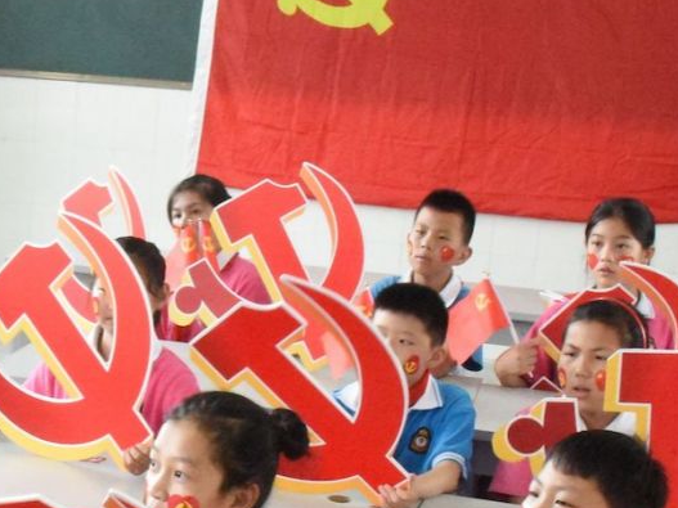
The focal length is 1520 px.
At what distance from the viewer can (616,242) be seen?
4.65 metres

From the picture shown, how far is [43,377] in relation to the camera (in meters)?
3.65

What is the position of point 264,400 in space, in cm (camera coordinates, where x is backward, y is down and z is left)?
(-315, 30, 15)

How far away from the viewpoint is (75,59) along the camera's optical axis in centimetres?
661

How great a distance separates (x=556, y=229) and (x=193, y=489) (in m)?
4.46

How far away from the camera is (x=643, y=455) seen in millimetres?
2323

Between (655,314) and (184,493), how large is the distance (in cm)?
188

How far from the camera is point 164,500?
217cm

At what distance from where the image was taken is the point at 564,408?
3002 mm

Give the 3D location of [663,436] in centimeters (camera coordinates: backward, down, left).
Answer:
(-285, 33, -57)

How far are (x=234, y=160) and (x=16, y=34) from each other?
112cm

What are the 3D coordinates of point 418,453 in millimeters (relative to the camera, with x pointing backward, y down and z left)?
(-3519, 454, -176)

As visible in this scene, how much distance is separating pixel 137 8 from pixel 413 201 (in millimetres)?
1431

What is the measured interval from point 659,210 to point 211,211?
2705 millimetres

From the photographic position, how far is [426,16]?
6.37 m

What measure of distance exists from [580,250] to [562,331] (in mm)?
2361

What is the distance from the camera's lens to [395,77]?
21.1ft

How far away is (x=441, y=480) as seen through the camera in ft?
10.4
